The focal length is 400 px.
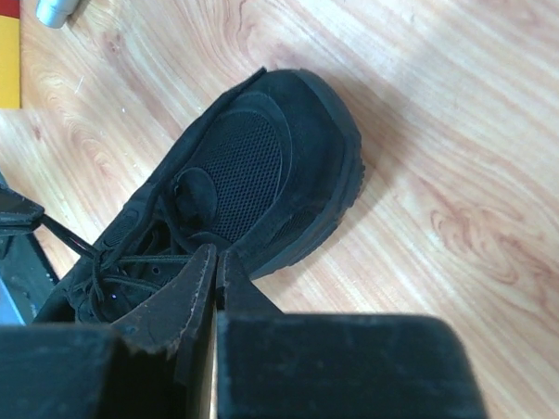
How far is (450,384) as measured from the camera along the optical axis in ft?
0.105

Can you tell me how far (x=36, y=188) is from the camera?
43.4 centimetres

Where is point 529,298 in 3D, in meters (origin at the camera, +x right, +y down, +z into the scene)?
(0.112, 0.040, 0.192)

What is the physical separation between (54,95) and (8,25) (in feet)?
0.320

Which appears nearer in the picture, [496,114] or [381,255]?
[496,114]

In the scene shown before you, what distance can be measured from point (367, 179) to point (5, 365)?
20.7 cm

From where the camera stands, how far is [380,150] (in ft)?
0.710

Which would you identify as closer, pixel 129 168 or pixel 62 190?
pixel 129 168

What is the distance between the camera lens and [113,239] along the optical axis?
0.226 meters

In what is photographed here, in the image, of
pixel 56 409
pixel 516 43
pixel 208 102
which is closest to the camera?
pixel 56 409

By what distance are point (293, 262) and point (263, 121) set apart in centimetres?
10.0

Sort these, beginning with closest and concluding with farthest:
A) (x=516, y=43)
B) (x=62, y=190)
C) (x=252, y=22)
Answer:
(x=516, y=43) < (x=252, y=22) < (x=62, y=190)

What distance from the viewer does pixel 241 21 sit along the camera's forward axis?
0.816 feet

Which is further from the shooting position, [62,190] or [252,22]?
[62,190]

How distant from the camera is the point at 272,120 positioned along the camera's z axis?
0.582 feet

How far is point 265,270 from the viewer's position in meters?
0.231

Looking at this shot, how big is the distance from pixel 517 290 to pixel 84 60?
0.367m

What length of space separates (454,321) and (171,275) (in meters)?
0.146

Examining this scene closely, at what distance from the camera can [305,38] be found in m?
0.228

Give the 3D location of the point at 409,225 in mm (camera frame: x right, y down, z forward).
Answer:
(67, 8, 215)

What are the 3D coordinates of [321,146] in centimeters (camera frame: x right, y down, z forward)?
(1.8, -2.7, 17.6)

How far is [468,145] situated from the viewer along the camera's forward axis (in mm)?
194

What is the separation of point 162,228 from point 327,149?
0.096 m
